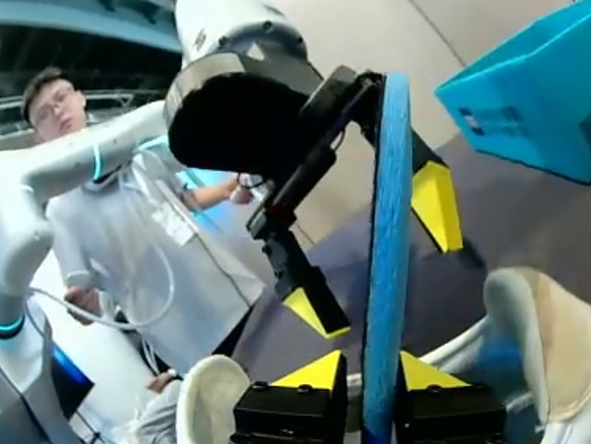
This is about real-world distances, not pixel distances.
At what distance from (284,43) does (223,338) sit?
2.526ft

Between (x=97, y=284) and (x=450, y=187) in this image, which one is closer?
(x=450, y=187)

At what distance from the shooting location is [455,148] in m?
0.663

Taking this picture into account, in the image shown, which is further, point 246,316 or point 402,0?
point 402,0

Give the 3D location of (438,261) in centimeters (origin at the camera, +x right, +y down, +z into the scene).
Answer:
(16.4, 4.6, 35.4)

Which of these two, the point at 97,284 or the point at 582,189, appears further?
the point at 97,284

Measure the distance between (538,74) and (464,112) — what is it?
0.847ft

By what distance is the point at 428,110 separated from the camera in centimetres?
150.4

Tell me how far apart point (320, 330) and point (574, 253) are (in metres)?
0.204

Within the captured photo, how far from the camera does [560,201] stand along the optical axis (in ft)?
0.807

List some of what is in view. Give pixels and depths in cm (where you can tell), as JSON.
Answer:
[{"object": "insole", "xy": [386, 207]}, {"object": "shoe", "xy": [554, 349], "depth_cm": 6.3}]

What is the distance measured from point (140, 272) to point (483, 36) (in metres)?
1.868

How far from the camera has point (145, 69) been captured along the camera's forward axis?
588.3cm

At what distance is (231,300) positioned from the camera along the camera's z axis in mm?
879

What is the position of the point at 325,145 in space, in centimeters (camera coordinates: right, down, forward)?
(1.7, -4.6, 19.6)

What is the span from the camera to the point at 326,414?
75mm

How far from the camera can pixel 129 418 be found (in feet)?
6.777

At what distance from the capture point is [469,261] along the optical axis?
30.4cm
